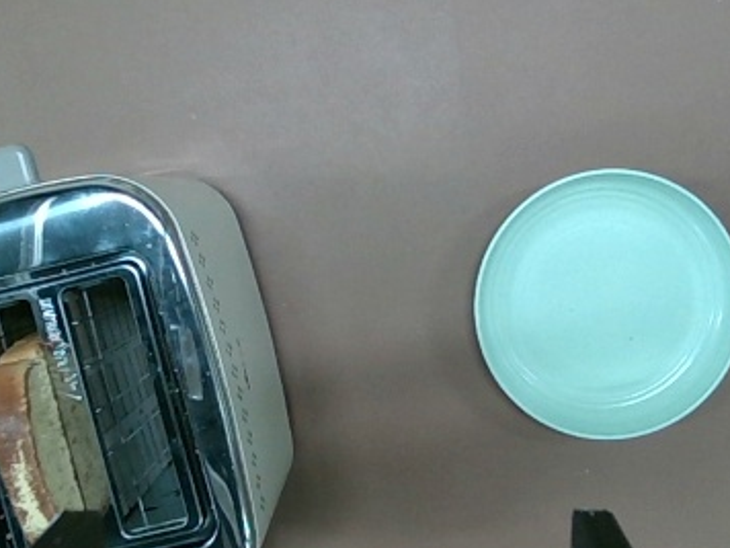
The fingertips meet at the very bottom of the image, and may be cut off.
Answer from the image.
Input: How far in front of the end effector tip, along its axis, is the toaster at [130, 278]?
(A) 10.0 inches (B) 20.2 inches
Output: (A) 10.0 inches
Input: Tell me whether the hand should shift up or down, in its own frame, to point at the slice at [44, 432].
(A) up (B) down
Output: (B) down
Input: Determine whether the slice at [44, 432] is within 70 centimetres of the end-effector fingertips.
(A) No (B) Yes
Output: (B) Yes
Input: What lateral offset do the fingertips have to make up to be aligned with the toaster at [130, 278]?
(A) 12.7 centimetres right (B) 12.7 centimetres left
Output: (B) 12.7 centimetres left
